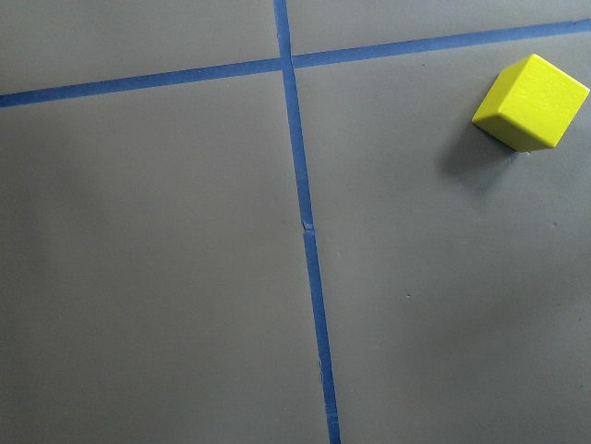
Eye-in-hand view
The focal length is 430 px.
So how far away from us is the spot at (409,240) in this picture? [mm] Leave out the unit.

360

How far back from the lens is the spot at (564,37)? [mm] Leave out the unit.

346

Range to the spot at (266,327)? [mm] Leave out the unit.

364

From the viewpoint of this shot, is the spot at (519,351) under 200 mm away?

No.

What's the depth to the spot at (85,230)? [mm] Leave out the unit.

354

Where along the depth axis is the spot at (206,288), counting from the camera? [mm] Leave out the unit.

360

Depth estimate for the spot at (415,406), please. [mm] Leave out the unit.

375

